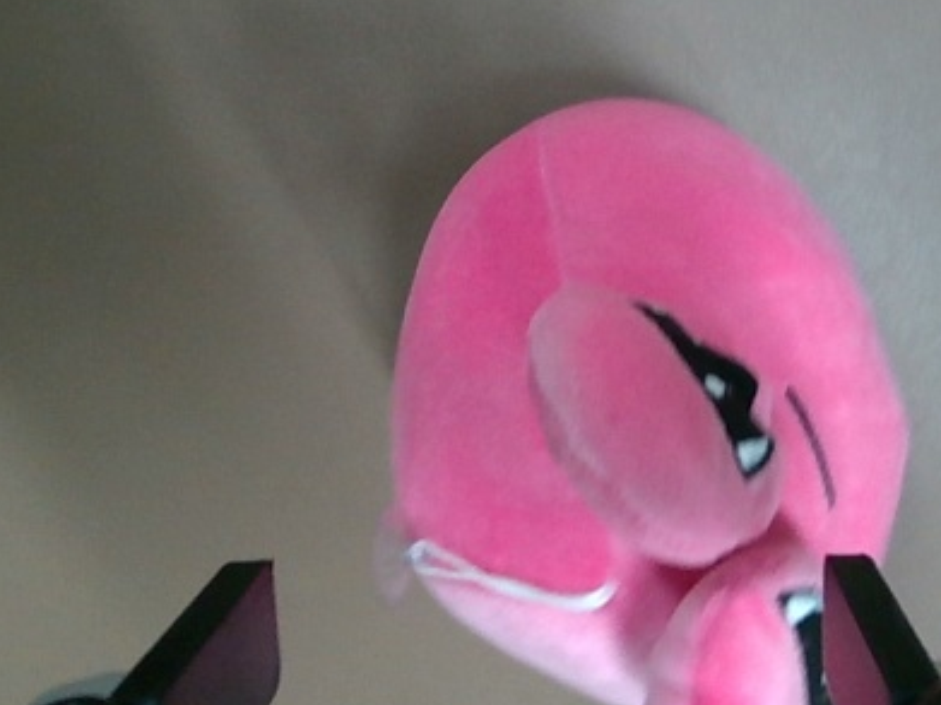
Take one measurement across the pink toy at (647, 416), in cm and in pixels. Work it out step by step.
True size ≈ 15.5 cm
Edges: (563, 682), (737, 137)
Size in the image = √((737 - 563)² + (682 - 137)²) = 572 px
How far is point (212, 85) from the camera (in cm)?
36.0
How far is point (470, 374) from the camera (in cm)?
23.3
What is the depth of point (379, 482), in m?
0.371
